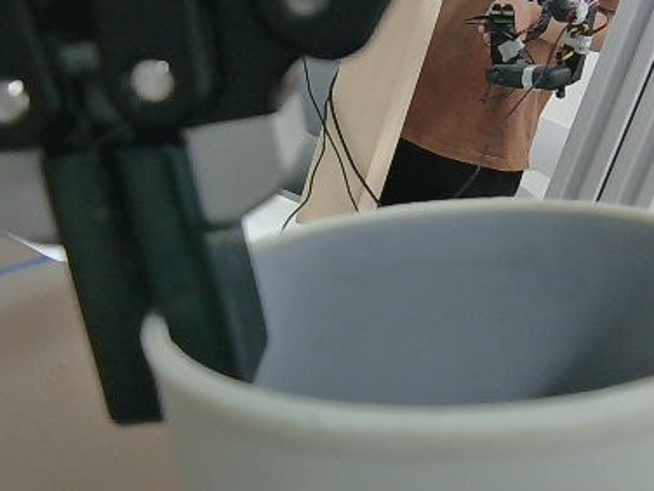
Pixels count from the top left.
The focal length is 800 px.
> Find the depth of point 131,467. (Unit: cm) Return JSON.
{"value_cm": 48.2}
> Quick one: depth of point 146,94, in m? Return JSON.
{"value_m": 0.095}
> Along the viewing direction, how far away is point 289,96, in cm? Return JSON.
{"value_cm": 10.6}
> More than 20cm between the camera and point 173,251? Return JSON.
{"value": false}
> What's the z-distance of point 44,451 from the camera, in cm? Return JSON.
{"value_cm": 47.7}
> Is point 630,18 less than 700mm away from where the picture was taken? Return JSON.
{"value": true}
